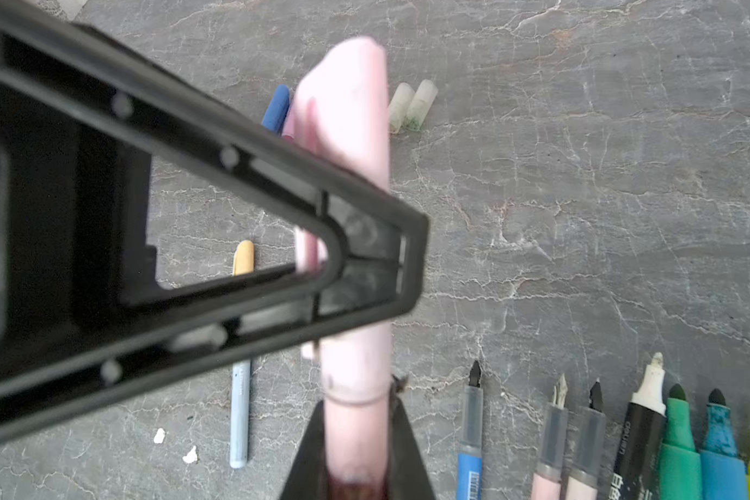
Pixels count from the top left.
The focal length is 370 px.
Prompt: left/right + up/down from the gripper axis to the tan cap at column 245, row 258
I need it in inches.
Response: 3.2 inches left, then 2.6 inches down.

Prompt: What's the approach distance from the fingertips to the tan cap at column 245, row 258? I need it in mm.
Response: Approximately 171 millimeters.

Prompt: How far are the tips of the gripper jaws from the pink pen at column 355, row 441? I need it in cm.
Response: Approximately 2.9 centimeters.

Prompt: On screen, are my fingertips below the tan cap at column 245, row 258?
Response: Yes.

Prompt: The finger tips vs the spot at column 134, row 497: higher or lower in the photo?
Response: Higher.

